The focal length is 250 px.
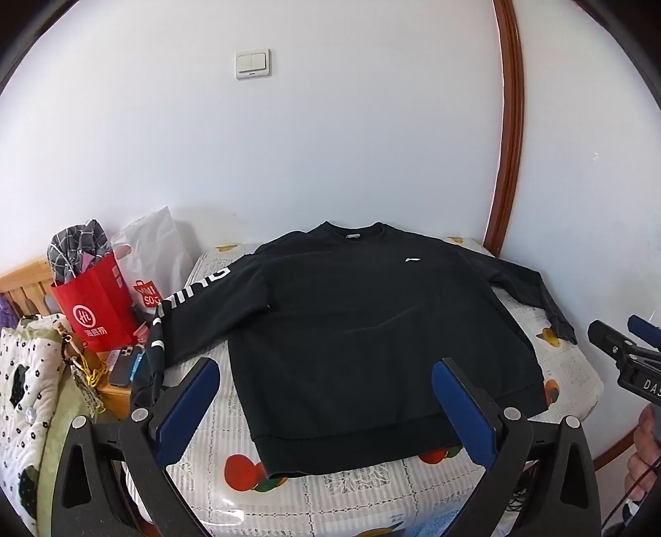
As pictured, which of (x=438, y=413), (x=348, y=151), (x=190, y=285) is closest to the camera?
(x=438, y=413)

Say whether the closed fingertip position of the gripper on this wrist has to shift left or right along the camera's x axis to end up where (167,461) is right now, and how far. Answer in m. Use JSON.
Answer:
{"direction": "left", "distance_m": 0.049}

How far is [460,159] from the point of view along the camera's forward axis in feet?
2.06

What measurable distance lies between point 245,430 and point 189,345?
19.4 centimetres

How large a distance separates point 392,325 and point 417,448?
0.22 metres

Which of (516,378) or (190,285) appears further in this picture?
(190,285)

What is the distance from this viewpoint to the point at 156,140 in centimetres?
48.7

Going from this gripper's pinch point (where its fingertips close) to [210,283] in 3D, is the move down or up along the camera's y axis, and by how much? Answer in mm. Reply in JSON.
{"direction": "up", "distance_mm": 37}

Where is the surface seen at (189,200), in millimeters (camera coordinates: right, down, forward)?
(-379, -234, 604)

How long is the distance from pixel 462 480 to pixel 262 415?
263 mm

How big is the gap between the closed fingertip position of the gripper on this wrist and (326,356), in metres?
0.26

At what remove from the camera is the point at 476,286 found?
0.51 meters

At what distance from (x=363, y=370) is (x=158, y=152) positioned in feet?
2.36

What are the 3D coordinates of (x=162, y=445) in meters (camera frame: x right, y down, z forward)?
(-0.049, 0.048, 0.053)

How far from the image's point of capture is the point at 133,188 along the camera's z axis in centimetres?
54.4

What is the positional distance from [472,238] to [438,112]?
17.66 inches

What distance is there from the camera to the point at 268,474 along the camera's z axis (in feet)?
0.70

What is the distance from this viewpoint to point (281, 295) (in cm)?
49.9

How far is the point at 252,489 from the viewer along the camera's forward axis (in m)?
0.21

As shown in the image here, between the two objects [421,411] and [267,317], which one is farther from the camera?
[267,317]

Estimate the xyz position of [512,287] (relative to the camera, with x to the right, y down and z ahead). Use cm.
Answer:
(44.2, 0.6, 49.2)

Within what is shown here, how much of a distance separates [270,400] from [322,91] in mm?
661

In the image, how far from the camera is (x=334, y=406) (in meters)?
0.31

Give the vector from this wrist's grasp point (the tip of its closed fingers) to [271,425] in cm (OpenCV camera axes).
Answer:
(-6.9, 14.0, 14.7)

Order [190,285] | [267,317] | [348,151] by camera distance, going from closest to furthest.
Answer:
[267,317]
[190,285]
[348,151]

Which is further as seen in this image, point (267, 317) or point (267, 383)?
point (267, 317)

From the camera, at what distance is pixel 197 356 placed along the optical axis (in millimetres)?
376
